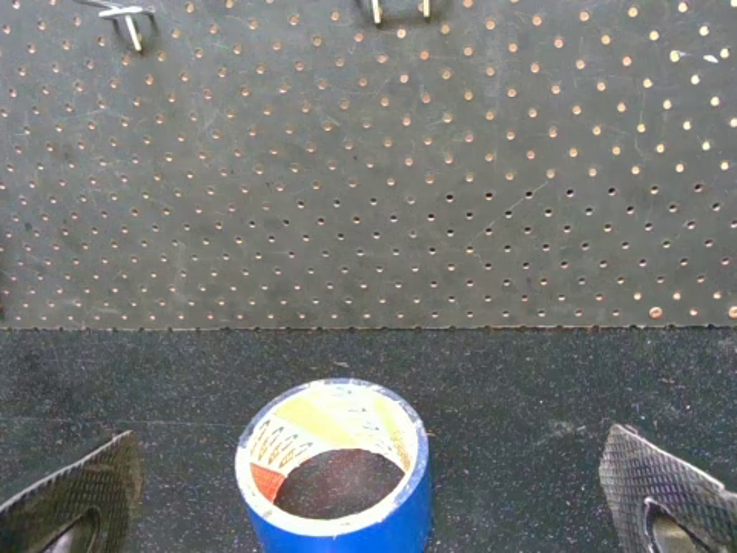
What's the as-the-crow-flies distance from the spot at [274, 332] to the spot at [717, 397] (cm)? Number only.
30.6
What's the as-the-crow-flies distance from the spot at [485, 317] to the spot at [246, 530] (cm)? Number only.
21.7
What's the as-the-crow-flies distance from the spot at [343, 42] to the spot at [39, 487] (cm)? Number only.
29.3
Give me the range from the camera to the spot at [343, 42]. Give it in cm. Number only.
30.6
